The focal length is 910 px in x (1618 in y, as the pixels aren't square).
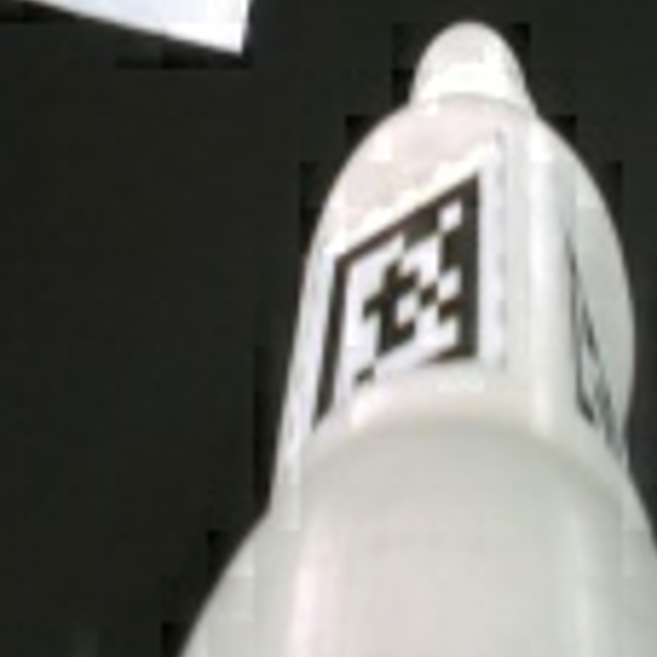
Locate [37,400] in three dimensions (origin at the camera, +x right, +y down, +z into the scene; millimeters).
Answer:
(-66, 9, 215)

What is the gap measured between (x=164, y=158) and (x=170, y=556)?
2.40 inches

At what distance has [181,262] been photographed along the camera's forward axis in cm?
22.5

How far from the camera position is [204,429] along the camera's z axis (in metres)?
0.213

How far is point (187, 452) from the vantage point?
0.211 metres

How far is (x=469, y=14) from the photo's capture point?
0.814ft

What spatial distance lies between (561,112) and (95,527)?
0.429 ft

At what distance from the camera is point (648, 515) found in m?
0.206

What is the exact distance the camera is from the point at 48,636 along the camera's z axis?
199mm

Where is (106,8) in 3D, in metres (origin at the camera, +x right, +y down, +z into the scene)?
(-0.059, -0.048, 0.248)

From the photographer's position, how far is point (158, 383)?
216 millimetres

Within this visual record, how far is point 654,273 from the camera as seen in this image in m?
0.224

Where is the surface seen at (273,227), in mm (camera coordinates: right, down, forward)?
(-14, -14, 228)

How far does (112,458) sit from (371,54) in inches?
3.54

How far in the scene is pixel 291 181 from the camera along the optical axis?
232 mm
